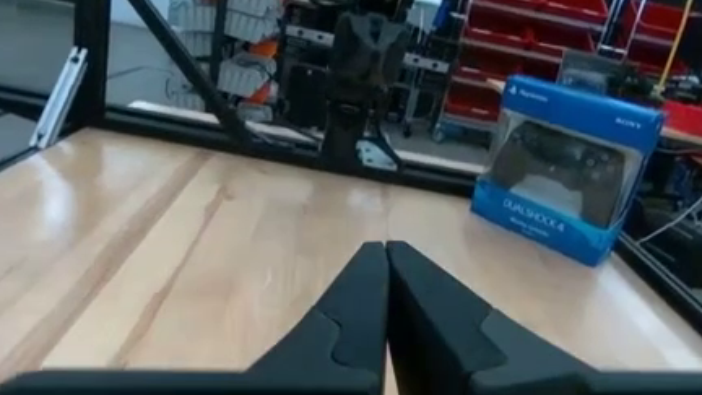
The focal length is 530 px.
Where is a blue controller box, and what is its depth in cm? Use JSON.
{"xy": [572, 189], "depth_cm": 61.6}
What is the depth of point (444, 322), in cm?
7.0
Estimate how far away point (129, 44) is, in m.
3.88
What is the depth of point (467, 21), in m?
3.70
